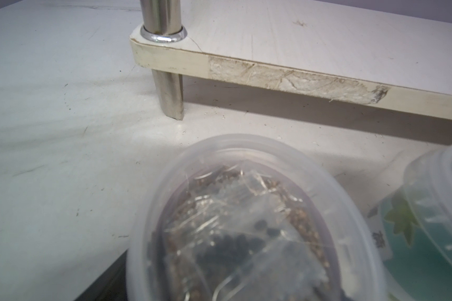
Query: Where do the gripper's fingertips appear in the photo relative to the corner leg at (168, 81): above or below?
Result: Below
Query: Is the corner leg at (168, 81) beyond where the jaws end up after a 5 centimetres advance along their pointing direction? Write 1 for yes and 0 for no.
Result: 1
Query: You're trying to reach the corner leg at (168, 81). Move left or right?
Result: Left
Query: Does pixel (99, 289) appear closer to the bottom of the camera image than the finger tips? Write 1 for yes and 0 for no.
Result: 1
